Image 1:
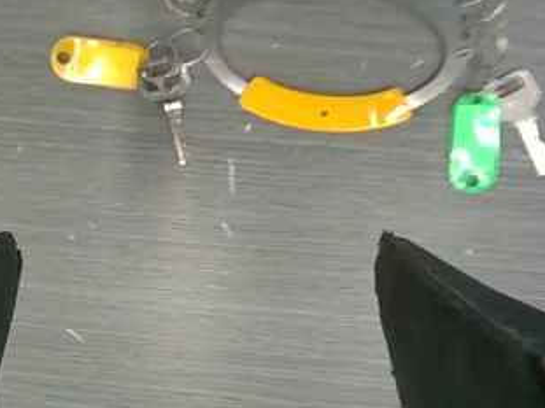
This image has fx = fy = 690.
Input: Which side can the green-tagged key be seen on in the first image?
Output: right
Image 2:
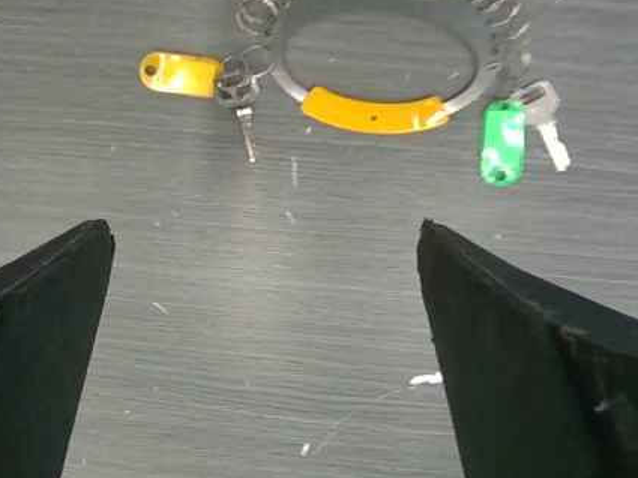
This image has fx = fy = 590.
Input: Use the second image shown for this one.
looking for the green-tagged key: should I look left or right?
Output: right
